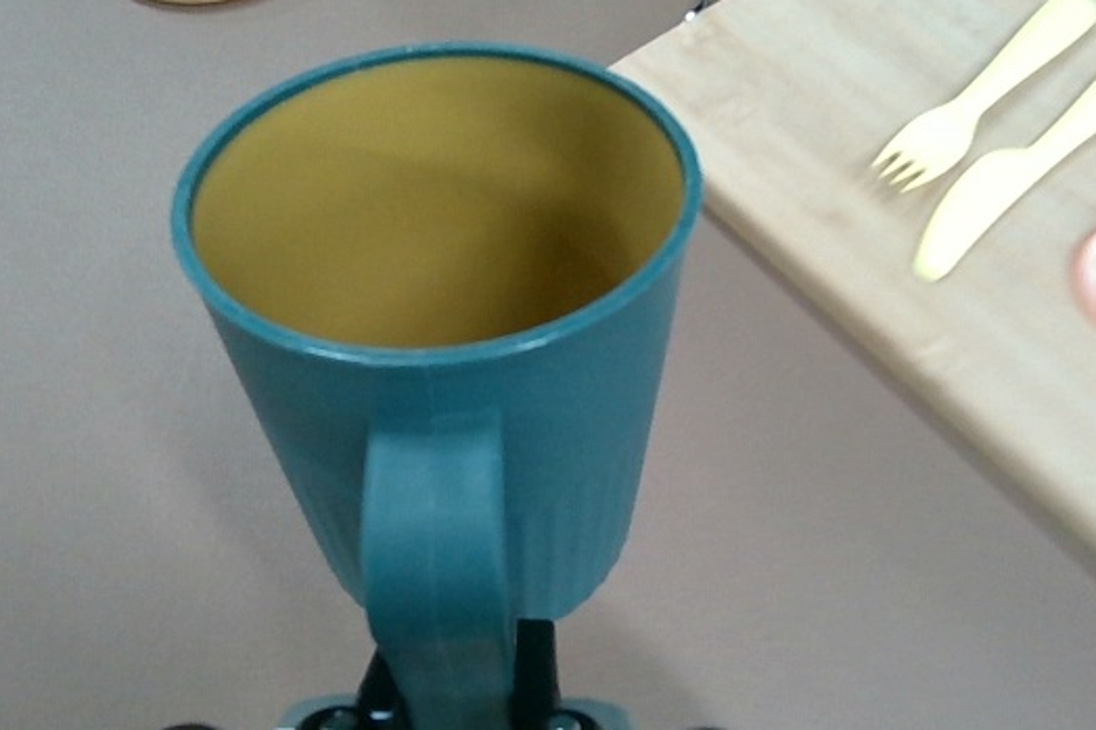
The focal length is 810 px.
What is the real-world size of the cup at its longest in meters? Just the number. Answer: 0.109
Measure the width of the cup from the image. (in meters) Just the number. Answer: 0.068
